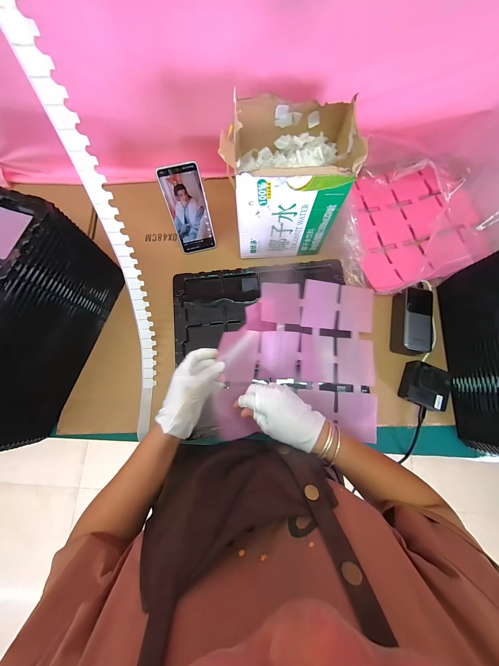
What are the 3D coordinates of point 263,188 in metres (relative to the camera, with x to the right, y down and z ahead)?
(0.022, -0.221, 0.351)

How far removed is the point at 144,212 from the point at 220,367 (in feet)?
1.745

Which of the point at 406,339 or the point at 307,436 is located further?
the point at 406,339

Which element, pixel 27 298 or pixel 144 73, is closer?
pixel 27 298

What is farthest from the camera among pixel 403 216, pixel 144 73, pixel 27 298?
pixel 403 216

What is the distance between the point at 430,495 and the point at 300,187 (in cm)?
50.4

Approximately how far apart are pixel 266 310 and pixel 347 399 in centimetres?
22.6

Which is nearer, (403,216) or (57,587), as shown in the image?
(57,587)

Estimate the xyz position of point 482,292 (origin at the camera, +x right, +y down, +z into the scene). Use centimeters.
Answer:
(43.0, -7.4, 42.2)

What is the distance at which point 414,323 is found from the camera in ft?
1.454

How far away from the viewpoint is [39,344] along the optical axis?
1.240ft

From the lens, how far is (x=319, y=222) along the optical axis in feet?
1.417

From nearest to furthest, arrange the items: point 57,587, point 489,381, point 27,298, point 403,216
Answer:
point 57,587
point 27,298
point 489,381
point 403,216

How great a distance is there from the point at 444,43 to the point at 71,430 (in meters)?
1.077

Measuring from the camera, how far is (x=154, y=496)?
346 millimetres

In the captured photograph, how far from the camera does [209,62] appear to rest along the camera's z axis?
381 millimetres

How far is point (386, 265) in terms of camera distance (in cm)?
51.5

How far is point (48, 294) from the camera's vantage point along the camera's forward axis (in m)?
0.360

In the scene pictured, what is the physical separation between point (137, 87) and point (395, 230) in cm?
59.0

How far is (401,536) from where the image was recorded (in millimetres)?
238

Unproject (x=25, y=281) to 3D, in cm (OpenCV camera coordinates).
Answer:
(-31.1, -7.1, 31.8)

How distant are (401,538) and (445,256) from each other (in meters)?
0.520

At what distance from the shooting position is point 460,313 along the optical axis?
0.466 meters
